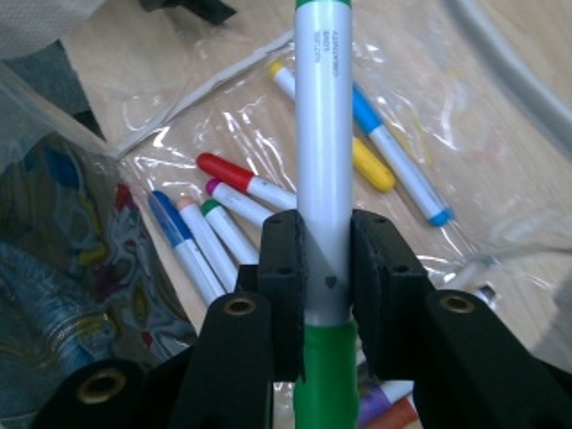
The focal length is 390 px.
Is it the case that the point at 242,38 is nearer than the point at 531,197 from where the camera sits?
No

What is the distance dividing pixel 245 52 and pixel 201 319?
0.717ft

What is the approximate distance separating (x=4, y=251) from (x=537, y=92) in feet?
1.576

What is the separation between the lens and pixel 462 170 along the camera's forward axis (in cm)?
30.7

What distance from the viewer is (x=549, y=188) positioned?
0.303 m

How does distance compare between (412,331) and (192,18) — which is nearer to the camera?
(412,331)

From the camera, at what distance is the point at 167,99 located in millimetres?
319

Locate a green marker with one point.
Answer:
(324, 161)

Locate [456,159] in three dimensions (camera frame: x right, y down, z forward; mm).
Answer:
(137, -44, 309)

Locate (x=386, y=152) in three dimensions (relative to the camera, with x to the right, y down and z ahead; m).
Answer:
(0.077, -0.047, 0.296)

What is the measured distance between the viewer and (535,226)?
300 mm

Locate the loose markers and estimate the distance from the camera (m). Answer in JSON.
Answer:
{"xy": [224, 201], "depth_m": 0.295}

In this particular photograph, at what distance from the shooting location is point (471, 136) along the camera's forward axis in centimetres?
31.1

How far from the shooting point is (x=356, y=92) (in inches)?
11.85

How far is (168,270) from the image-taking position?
0.300m

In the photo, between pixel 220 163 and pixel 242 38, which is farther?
pixel 242 38

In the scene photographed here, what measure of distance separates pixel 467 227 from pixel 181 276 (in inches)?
8.84

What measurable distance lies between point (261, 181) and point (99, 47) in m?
0.184

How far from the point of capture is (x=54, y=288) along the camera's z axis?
0.332 metres
